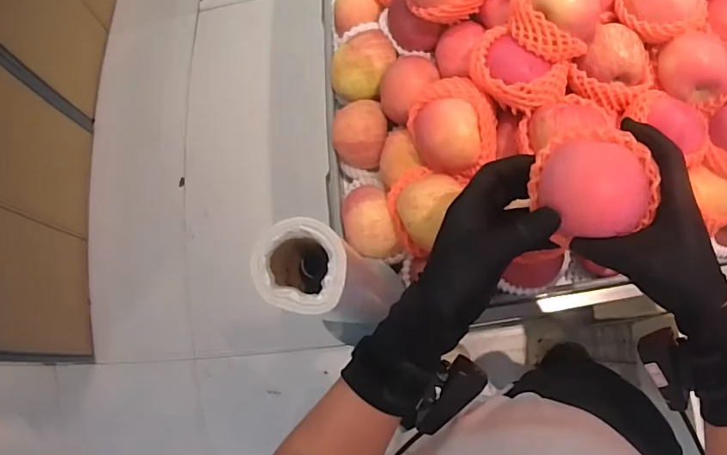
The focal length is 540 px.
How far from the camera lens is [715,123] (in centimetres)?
47.9

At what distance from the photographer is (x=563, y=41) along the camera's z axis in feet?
1.555

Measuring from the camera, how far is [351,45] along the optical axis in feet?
2.061

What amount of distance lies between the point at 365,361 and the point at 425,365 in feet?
0.157

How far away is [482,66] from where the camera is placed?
0.506 metres

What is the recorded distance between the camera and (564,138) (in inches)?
14.80

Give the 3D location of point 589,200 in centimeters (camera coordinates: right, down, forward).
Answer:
(15.1, -1.8, 33.7)

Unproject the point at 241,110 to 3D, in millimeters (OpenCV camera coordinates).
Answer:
(-460, -410, 1888)

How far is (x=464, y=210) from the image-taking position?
1.332 ft

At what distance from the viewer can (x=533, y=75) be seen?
0.492 metres

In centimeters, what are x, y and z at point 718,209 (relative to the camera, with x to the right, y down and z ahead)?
(37.5, -1.7, 47.9)

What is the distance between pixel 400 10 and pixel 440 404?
433 mm

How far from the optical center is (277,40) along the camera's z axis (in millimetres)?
1857

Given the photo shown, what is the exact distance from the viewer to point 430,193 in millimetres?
537

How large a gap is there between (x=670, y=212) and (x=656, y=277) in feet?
0.176
